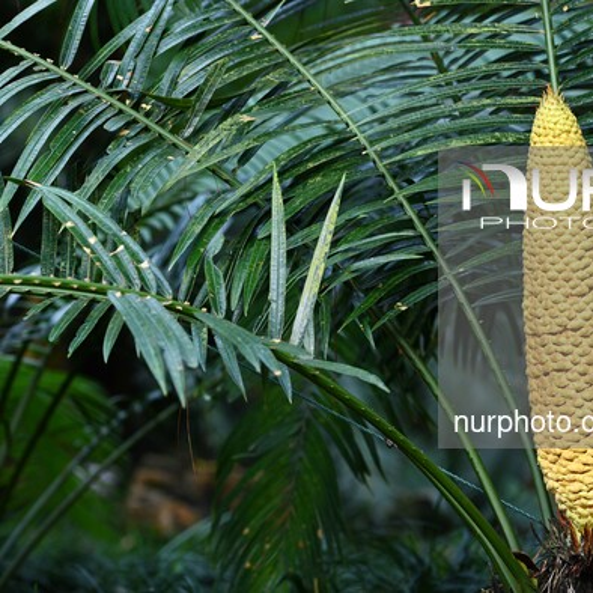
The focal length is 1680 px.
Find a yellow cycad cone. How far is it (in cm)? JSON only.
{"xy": [574, 330], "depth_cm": 169.0}
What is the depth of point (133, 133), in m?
1.847
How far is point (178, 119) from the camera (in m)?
1.908
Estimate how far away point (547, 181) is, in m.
1.712
